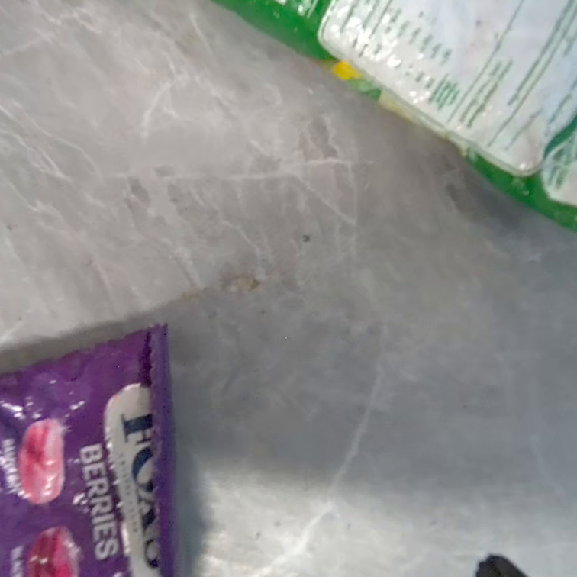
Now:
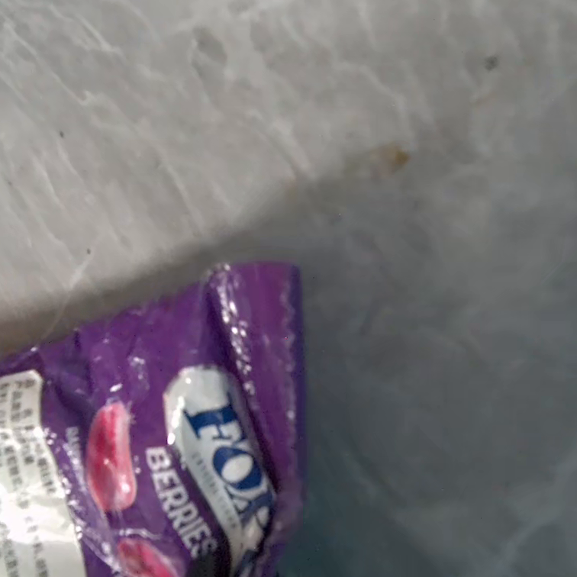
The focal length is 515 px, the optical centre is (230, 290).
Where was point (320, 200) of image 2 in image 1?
[204, 301]
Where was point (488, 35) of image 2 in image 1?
[306, 223]
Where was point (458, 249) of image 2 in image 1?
[285, 341]
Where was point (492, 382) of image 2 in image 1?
[300, 423]
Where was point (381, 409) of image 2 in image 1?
[233, 442]
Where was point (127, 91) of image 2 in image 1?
[71, 208]
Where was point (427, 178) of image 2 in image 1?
[270, 296]
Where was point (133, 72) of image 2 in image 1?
[79, 196]
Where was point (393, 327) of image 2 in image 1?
[244, 387]
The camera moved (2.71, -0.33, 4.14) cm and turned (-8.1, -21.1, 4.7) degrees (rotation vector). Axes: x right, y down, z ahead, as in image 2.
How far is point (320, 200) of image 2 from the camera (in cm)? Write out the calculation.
Match in image 1: (204, 301)
Lens distortion: small
Corrected for the turn = (204, 301) rotated by (8.1, 21.1, -4.7) degrees = (398, 220)
Parallax in x = 398 - 320 = 78 px
Pixels from centre = 398 - 230 = 168 px
Depth = (focal length * move right - pixels from centre * move ahead) / parallax = (515 * 2.71 - 168 * 4.14) / 78 = (1395.65 - 695.52) / 78 = 700.13 / 78 = 9.0 cm
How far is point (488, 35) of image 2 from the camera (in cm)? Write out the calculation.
Match in image 1: (306, 223)
Lens distortion: small, but non-square pixels can throw off triangulation
Depth by eye ~ 7.7 cm
